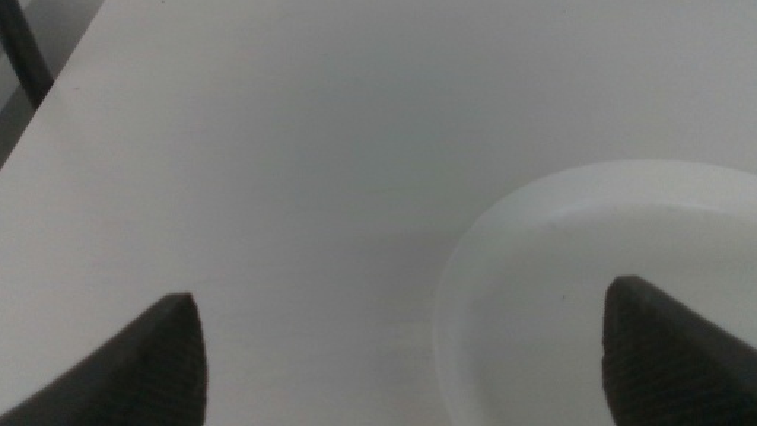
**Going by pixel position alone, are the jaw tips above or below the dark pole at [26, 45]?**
below

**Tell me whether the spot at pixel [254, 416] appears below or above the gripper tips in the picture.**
below

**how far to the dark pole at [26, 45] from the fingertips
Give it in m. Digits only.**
0.372

